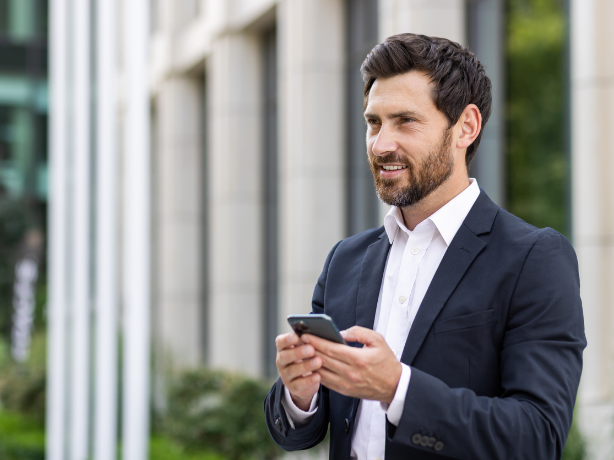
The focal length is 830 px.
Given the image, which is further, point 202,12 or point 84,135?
point 202,12

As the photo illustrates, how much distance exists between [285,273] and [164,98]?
7.23m

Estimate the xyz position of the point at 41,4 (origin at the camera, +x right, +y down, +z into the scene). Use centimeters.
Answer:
(-919, -781, 2879)

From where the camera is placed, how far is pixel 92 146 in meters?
9.91

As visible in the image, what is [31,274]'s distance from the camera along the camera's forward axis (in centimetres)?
2211

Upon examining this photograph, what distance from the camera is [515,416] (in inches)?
76.9

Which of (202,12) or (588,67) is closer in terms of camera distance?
(588,67)

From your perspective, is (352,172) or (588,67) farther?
(352,172)

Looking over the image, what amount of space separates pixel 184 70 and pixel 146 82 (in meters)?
8.29

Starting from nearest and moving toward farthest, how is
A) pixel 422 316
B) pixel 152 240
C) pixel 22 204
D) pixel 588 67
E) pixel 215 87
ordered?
pixel 422 316 → pixel 588 67 → pixel 215 87 → pixel 152 240 → pixel 22 204

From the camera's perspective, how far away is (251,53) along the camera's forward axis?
1439cm

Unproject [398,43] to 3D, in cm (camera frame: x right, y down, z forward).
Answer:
(25, -52, 230)

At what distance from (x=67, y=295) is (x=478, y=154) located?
5.26m

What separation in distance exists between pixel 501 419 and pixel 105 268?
7.89 metres

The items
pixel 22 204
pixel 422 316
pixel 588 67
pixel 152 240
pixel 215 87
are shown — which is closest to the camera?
pixel 422 316

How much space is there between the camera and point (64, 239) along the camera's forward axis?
10356 mm

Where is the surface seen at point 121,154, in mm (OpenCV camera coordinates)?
(-2154, -881, 9673)

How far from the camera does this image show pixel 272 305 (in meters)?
14.5

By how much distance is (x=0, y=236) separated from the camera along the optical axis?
85.5 ft

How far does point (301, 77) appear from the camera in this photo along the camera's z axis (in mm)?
11571

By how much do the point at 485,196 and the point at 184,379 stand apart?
382 inches

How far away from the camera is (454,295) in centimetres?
218

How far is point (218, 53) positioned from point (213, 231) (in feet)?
10.4
